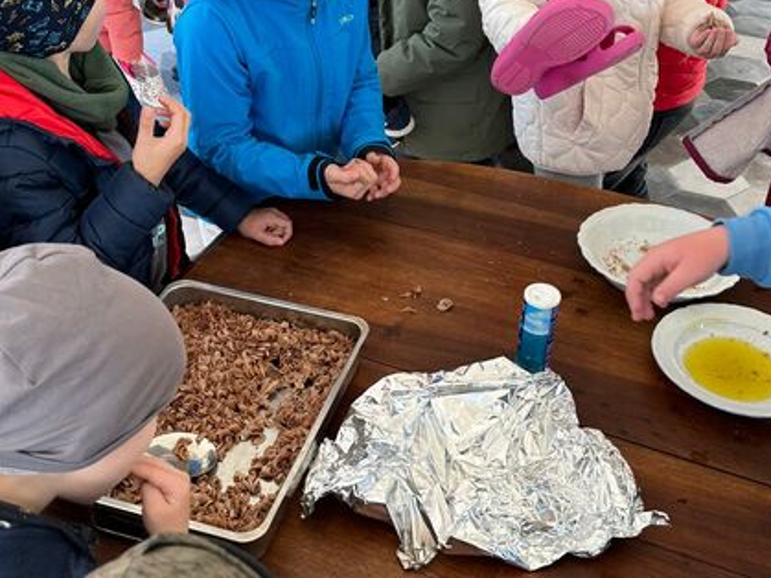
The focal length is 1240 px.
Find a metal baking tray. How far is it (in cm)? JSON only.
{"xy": [264, 310], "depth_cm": 162.2}
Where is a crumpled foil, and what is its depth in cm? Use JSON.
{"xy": [479, 468], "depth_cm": 142.0}
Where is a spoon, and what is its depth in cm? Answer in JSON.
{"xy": [194, 448], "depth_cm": 145.1}
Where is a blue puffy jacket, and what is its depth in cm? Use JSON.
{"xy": [63, 172], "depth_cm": 159.9}
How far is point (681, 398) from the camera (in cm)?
155.5
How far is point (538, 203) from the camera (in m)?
1.896
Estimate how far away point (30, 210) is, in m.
1.568
